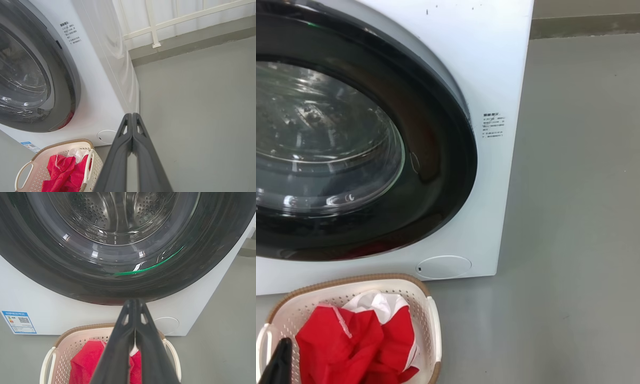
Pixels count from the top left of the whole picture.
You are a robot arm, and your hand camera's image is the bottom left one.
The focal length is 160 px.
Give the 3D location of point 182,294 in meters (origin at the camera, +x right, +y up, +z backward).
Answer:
(0.153, -0.018, -0.451)

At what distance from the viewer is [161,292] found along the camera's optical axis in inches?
15.02

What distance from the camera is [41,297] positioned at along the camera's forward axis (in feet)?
1.447

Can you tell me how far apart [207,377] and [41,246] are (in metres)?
0.601

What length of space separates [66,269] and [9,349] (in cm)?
38.9

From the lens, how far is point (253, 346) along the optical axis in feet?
2.051

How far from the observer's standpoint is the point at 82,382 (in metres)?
0.402

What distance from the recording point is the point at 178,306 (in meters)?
0.483

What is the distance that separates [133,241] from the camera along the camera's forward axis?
1.242 feet

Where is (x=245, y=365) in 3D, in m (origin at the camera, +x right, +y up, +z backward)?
(0.411, -0.276, -0.562)

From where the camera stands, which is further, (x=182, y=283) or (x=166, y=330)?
(x=166, y=330)

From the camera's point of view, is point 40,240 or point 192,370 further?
point 192,370

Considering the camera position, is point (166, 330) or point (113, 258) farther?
point (166, 330)

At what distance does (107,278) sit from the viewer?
1.215 feet

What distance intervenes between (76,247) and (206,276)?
1.073 ft

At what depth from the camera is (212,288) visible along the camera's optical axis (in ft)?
1.444

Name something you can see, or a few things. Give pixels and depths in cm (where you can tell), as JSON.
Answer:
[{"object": "bare steel drum", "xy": [118, 205]}, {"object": "big white washing machine", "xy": [6, 294], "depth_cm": 43.1}]

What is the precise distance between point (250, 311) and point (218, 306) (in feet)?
0.524
